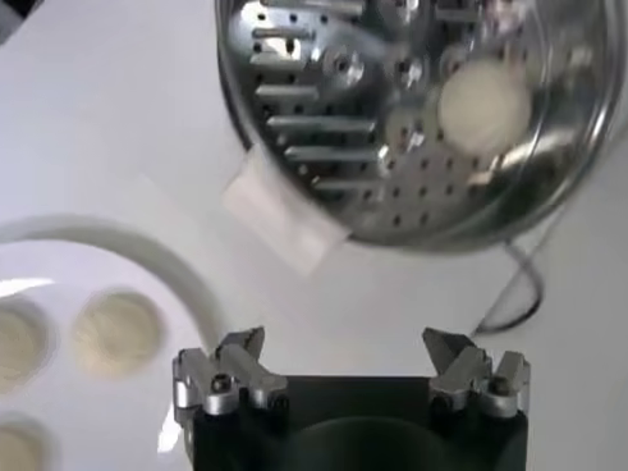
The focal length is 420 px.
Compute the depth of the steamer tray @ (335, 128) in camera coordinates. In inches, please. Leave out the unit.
13.2
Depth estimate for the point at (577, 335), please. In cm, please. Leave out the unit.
55.2
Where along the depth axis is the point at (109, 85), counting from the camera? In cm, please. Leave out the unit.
43.2
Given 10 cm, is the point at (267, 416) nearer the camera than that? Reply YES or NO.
NO.
